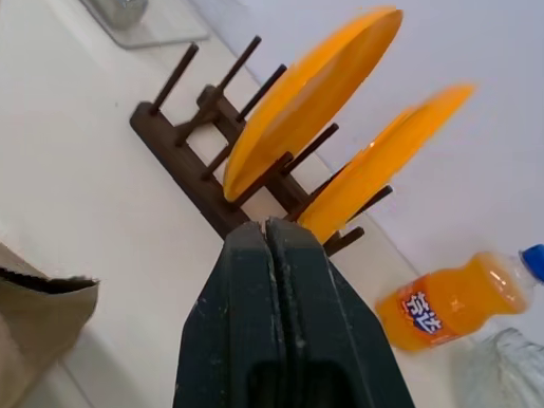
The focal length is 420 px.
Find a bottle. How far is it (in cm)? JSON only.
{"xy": [446, 303], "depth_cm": 35.2}
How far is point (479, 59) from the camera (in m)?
0.427
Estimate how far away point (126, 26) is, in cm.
43.9
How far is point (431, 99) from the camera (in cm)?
24.7
